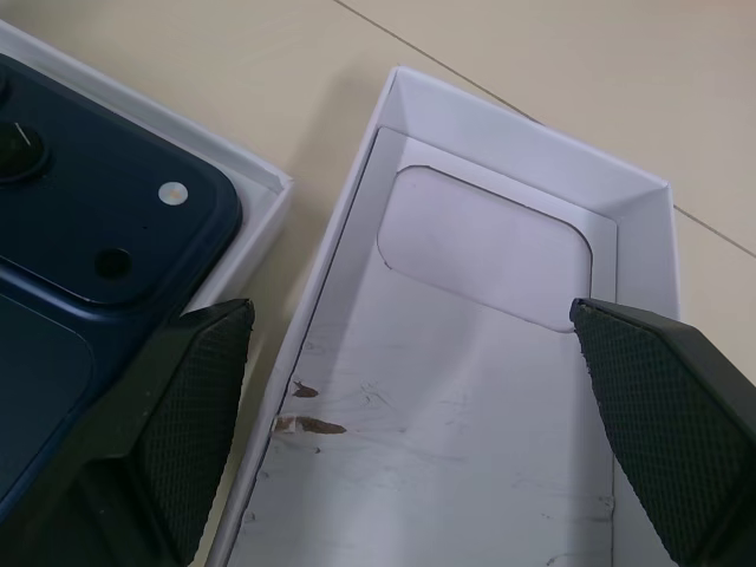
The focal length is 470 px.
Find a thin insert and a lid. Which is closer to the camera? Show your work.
Thin insert: pixel (491, 243), depth: about 15.3 cm
Lid: pixel (471, 354), depth: about 13.1 cm
Depths: 13.1 < 15.3
Closer: lid
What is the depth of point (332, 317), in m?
0.12
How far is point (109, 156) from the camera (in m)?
0.11
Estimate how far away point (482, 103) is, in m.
0.14
